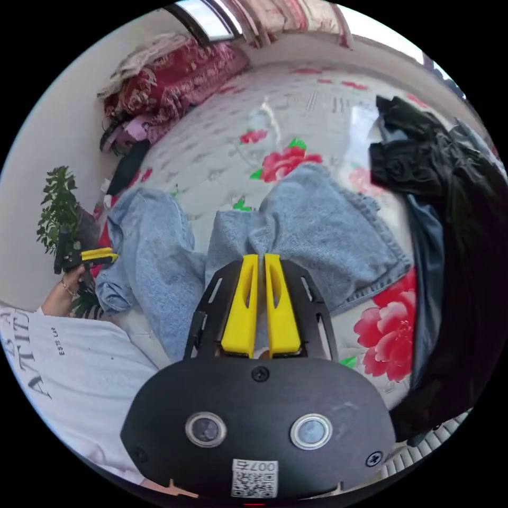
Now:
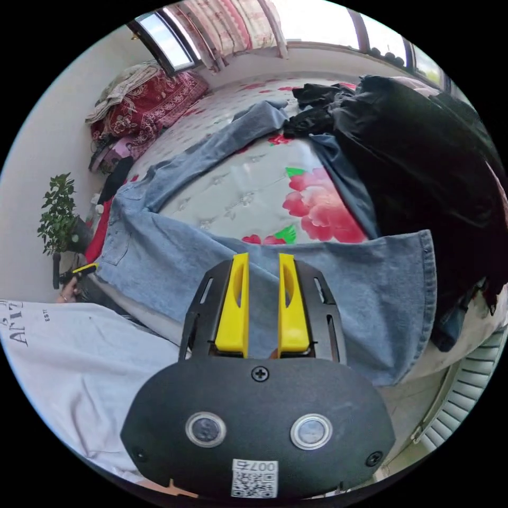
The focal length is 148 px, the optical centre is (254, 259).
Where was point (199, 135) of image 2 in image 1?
[236, 128]
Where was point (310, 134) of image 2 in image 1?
[409, 197]
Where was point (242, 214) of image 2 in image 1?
hidden
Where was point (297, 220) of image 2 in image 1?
[362, 352]
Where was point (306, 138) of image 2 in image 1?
[398, 194]
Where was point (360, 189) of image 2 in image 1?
[435, 321]
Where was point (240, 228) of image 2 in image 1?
hidden
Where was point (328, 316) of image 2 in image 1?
on the gripper
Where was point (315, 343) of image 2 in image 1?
on the gripper
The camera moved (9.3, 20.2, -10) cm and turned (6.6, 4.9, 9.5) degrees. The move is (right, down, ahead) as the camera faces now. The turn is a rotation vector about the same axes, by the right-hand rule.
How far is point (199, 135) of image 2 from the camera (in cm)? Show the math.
Match in image 1: (236, 128)
Lens distortion: too large to triangulate
Depth: about 49.9 cm
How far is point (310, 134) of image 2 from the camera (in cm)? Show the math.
Match in image 1: (409, 197)
Lens distortion: too large to triangulate
Depth: about 29.9 cm
